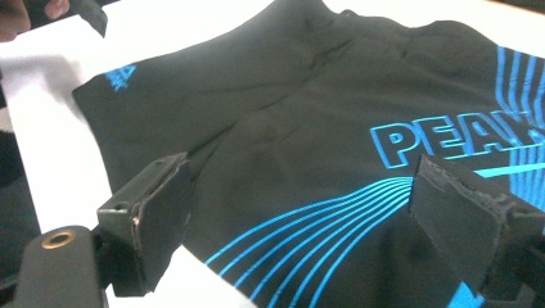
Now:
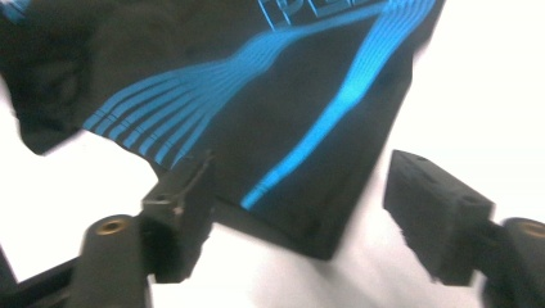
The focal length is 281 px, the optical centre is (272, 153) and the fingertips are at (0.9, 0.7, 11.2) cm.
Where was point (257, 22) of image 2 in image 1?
[371, 160]
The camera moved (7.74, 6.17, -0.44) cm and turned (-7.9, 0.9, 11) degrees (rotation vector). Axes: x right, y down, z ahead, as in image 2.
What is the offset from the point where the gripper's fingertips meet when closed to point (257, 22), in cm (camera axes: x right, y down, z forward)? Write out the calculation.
Same point in image 1: (371, 160)
Lens distortion: small
With the camera's turn undone = (371, 160) rotated by (7.9, -0.9, -11) degrees = (363, 103)
Parallax in x = 363 − 257 = 106 px
Pixels from centre = 363 − 272 = 91 px
Depth = (focal length × move right − pixels from centre × move ahead) / parallax = (281 × 7.74 − 91 × (-0.44)) / 106 = (2174.94 − (-40.04)) / 106 = 2214.98 / 106 = 20.9 cm
Right of the camera = (x − centre x) × depth / focal length = (257 − 272) × 20.9 / 281 = -1.1 cm
Down from the camera = (y − centre y) × depth / focal length = (22 − 153) × 20.9 / 281 = -9.7 cm
From the fingertips = (right, down, depth) − fingertips = (-1.1, -9.7, 20.9) − (0.9, 0.7, 11.2) = (-2.0, -10.4, 9.7) cm
Between the fingers? no
